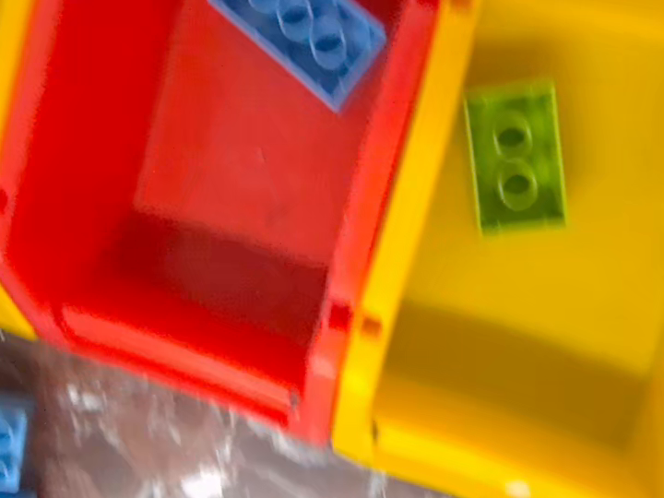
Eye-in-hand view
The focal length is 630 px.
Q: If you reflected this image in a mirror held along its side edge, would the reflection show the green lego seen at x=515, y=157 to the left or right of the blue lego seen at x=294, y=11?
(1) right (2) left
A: (2) left
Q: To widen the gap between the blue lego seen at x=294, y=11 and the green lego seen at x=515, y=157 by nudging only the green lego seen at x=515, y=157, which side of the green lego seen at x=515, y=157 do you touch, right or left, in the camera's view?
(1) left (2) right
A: (1) left
